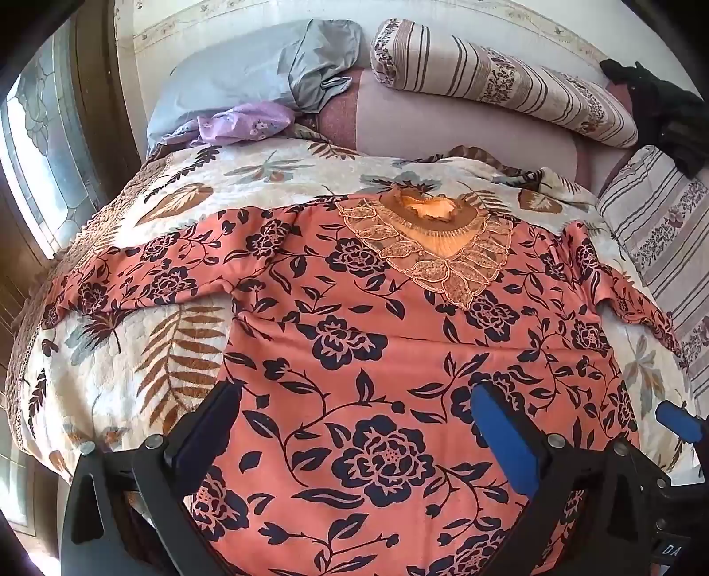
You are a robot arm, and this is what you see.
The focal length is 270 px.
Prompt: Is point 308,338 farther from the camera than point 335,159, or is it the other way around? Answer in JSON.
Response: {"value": "point 335,159"}

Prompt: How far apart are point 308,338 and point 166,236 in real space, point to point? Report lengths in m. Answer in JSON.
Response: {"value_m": 0.298}

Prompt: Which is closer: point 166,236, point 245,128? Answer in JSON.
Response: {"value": "point 166,236"}

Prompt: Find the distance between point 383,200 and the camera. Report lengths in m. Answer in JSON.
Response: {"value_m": 0.391}

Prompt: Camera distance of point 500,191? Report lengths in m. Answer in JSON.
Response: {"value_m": 0.480}

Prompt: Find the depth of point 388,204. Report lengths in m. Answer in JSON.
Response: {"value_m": 0.385}

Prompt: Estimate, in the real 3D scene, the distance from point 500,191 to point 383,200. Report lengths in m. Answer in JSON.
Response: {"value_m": 0.290}

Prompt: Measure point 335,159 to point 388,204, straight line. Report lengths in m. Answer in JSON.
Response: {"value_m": 0.224}

